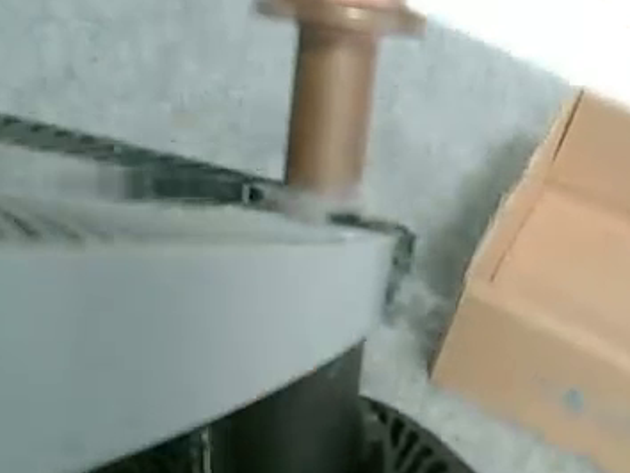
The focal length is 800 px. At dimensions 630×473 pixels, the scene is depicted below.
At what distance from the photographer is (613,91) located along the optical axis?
0.473 m

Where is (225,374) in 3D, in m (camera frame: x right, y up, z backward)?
(-0.007, -0.011, -0.066)

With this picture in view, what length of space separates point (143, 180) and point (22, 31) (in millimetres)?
361

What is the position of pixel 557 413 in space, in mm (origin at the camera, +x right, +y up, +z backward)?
(82, -60, -269)

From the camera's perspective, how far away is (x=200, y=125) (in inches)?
15.36

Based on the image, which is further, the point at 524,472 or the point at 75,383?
the point at 524,472

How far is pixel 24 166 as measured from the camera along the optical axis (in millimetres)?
102

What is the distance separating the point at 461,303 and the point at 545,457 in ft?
0.213

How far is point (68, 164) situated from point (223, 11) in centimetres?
39.5

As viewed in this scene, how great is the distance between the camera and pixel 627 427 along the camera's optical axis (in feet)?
0.848

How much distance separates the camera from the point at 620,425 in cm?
25.9

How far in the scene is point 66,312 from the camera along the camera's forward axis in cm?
5.5

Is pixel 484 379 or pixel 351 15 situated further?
pixel 484 379

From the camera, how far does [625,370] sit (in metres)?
0.245

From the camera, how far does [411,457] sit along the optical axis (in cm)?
10.5

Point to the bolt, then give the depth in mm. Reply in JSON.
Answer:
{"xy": [339, 63], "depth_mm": 93}

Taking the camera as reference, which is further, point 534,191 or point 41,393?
point 534,191

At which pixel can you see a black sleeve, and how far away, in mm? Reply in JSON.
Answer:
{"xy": [287, 472], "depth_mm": 102}

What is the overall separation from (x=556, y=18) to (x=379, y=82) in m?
0.116
